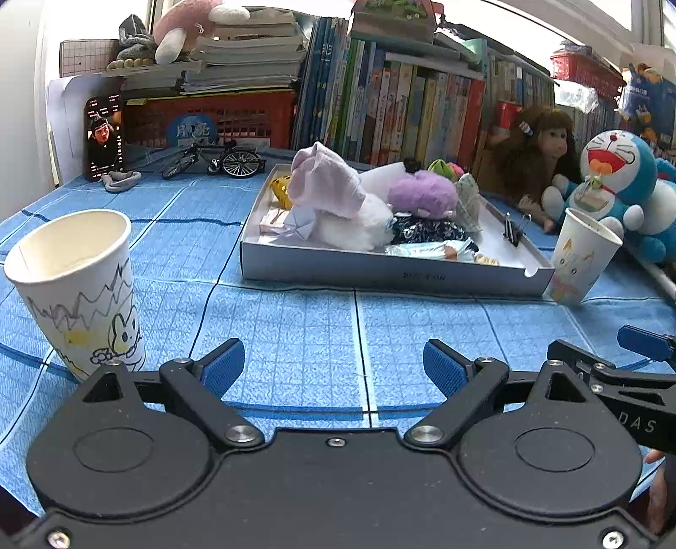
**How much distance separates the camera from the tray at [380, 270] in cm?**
~25.1 centimeters

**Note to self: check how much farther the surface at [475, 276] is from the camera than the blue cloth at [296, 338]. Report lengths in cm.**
~5.1 centimeters

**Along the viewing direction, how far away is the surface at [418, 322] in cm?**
~23.1 centimeters

